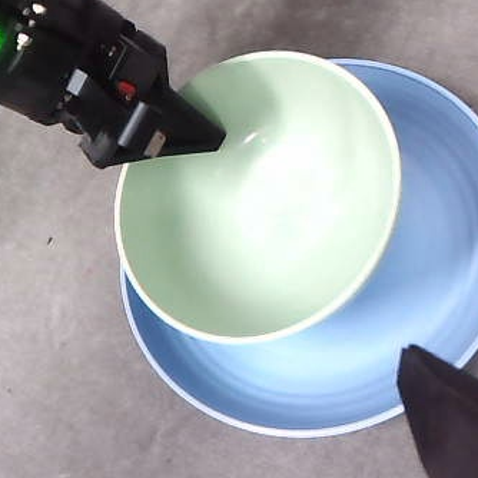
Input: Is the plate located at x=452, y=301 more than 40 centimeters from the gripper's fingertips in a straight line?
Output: no
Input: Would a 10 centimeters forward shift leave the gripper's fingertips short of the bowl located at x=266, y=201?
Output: yes
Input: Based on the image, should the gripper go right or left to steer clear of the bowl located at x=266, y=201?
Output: left
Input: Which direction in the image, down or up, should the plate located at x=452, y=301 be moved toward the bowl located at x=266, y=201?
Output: up
